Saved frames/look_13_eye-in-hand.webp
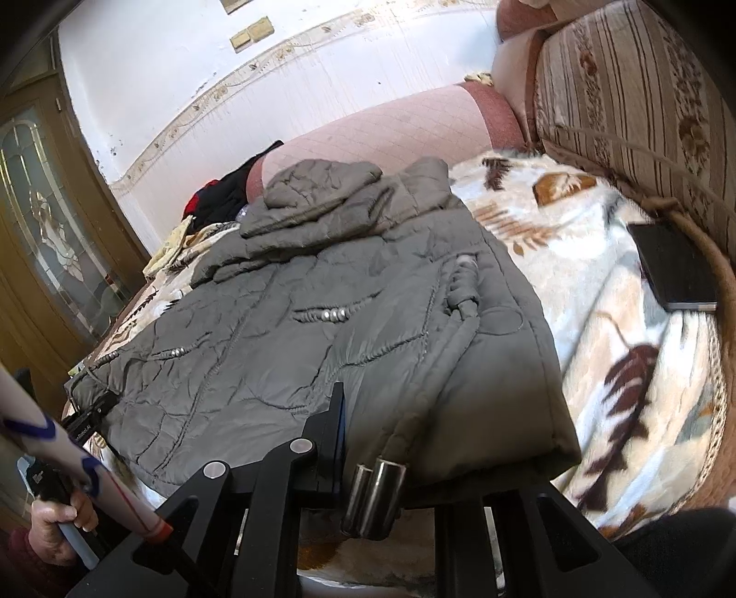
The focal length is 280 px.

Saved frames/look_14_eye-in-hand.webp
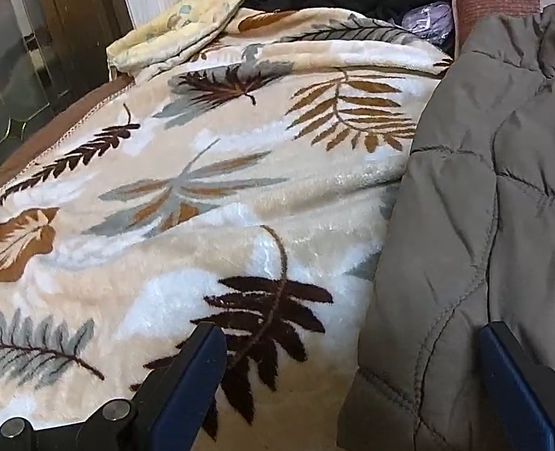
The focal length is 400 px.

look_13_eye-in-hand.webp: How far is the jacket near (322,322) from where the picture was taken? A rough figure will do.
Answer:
24 cm
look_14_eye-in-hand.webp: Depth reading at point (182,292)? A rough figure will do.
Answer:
20 cm
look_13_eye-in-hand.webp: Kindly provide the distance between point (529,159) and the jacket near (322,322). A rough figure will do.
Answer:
54 cm
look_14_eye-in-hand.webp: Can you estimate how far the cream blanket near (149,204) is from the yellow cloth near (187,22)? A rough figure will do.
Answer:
42 cm
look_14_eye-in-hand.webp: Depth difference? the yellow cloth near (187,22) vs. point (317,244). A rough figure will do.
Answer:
36 cm
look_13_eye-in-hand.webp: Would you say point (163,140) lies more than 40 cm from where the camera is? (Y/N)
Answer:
Y
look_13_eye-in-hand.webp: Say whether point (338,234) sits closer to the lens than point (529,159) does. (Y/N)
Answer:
Y
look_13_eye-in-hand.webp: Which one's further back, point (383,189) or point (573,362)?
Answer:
point (383,189)
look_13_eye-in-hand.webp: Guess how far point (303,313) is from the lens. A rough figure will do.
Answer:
27 cm
